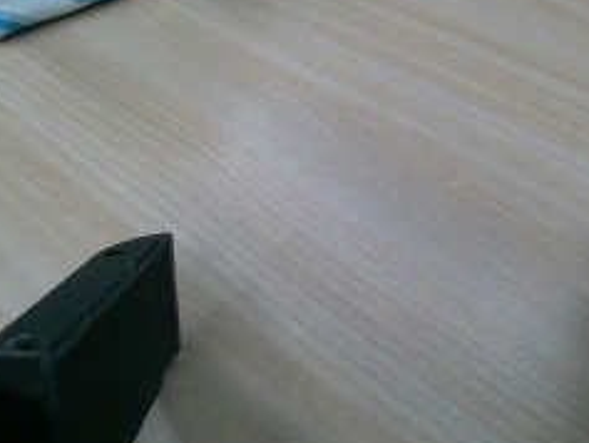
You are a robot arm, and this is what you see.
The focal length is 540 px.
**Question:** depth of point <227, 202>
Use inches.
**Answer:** Point <227, 202> appears at a camera distance of 4.7 inches.

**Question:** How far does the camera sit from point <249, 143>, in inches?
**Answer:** From the lens, point <249, 143> is about 5.0 inches away.

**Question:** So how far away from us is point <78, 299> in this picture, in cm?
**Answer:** The camera sees point <78, 299> at a depth of 6.4 centimeters.

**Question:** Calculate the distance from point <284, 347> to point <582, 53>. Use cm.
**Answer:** From point <284, 347> to point <582, 53> it is 10.4 centimeters.

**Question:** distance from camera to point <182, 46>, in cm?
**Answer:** Seen from the camera, point <182, 46> lies at a depth of 14.3 centimeters.

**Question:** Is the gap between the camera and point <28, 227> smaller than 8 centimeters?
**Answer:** no

